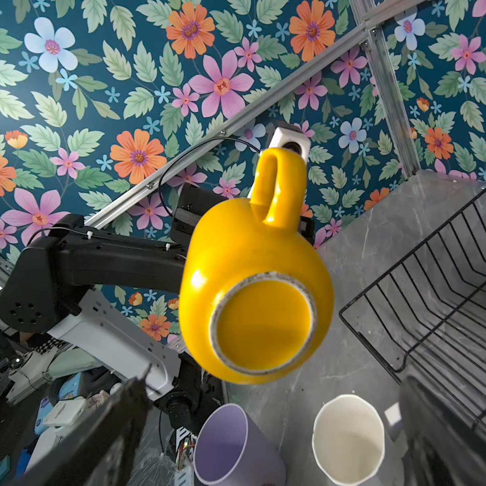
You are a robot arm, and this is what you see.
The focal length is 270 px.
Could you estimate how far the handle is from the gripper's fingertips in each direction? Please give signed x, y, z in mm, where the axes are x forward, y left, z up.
(42, -7, 77)
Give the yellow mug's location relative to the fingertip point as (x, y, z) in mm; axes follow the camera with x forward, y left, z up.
(33, 5, 22)
